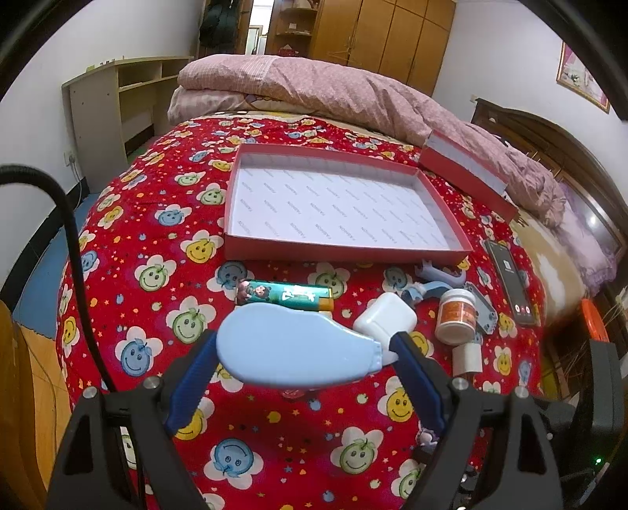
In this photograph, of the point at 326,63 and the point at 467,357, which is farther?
the point at 326,63

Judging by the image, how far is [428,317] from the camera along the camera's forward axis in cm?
21.3

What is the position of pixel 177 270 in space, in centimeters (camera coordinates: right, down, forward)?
(-11.1, 0.2, 19.3)

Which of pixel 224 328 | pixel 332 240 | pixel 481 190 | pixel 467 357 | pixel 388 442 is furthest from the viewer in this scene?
pixel 481 190

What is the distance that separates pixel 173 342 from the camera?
157mm

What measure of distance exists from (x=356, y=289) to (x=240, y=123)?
1.553 feet

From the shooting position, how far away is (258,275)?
207mm

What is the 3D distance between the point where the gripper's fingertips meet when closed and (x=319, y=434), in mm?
83

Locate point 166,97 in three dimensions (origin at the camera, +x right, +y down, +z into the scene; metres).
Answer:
(-1.167, -1.444, 1.401)

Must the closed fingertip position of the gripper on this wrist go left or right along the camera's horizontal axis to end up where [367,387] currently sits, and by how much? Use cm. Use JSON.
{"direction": "right", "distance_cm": 5.0}

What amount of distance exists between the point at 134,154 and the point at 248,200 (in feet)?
6.29

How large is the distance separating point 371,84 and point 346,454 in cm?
96.2

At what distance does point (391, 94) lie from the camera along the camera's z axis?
64.5 cm

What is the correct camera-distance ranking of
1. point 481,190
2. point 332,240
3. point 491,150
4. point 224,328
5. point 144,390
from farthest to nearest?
point 491,150
point 481,190
point 332,240
point 224,328
point 144,390

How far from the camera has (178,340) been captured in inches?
6.28

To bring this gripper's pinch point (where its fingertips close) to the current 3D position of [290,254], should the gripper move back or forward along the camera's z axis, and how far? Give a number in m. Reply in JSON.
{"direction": "forward", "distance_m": 0.078}

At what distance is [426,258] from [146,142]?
227.9 cm

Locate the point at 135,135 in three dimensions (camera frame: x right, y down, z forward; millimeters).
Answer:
(-1351, -1067, 1349)

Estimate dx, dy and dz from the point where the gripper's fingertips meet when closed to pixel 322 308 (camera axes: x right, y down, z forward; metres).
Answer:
(0.015, -0.003, 0.059)

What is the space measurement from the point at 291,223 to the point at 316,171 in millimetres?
120

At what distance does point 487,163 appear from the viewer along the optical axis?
0.62m

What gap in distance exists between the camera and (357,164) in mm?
325

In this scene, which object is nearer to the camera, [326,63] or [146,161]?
[146,161]

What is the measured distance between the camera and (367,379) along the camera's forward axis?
0.17 meters

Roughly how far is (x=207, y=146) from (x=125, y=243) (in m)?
0.24

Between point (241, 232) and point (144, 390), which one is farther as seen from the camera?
point (241, 232)

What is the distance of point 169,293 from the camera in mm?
179
